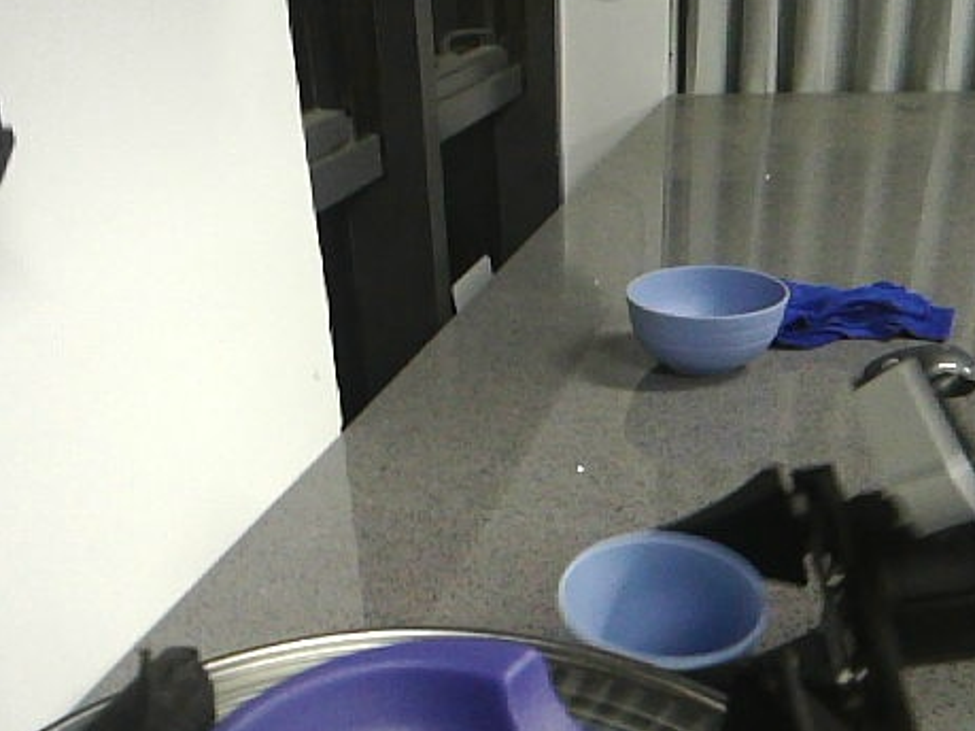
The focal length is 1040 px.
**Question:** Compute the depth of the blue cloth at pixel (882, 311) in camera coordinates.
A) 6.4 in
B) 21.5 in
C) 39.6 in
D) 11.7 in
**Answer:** C) 39.6 in

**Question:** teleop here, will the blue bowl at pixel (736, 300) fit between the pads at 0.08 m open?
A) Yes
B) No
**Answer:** B) No

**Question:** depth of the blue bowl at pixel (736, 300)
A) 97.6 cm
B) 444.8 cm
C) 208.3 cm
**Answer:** A) 97.6 cm

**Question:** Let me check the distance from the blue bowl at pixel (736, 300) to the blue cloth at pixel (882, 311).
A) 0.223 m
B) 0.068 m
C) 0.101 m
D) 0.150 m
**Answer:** D) 0.150 m

